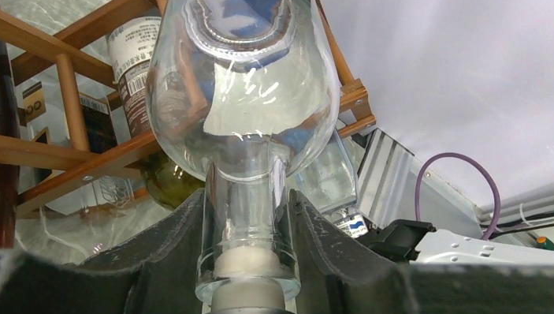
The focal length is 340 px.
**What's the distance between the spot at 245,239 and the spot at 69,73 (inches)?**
9.7 inches

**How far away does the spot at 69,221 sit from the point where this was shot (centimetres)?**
32.1 centimetres

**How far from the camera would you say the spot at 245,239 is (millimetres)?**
119 millimetres

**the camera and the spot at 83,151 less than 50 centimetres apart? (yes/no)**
Yes

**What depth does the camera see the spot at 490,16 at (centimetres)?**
44.6 centimetres

